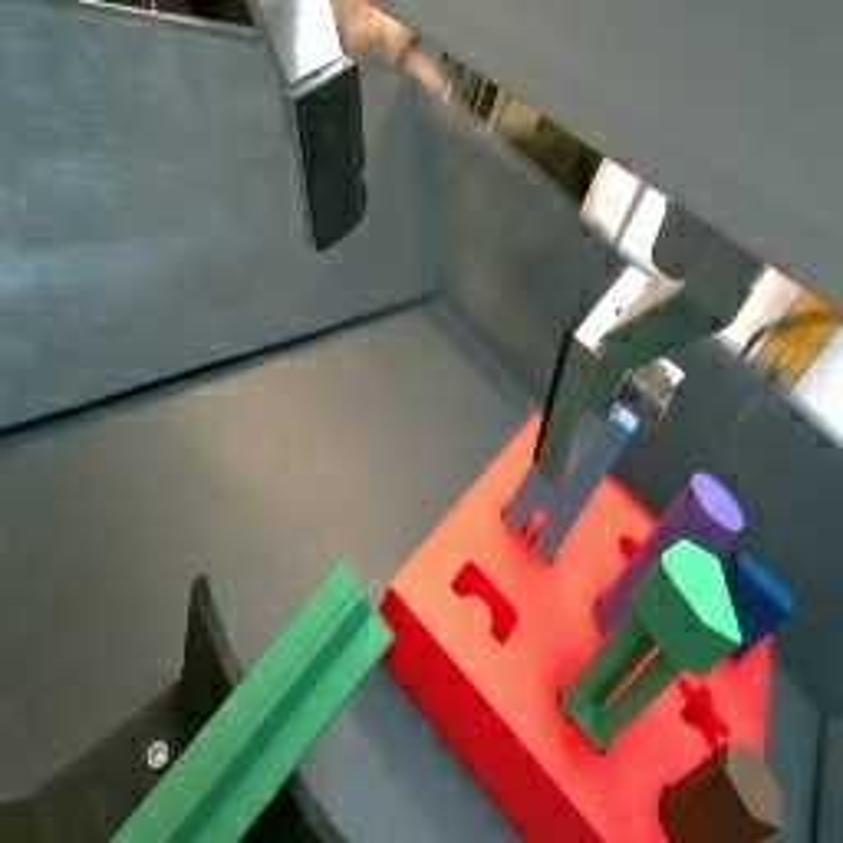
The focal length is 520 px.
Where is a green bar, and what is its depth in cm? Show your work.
Pixel: (281, 709)
Endpoints: (226, 702), (298, 761)
Span in the image = sqrt((298 - 226)**2 + (761 - 702)**2) = 93 px
Physical span ~ 3.5 cm
Distance from the camera = focal length * physical span / span in the image = 520 * 3.5 / 93 = 19.6 cm
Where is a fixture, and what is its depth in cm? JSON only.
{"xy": [541, 600], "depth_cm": 34.0}
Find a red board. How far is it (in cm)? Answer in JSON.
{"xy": [462, 643], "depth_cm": 29.8}
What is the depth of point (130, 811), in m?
0.232
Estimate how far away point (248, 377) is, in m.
0.430
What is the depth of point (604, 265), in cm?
52.0
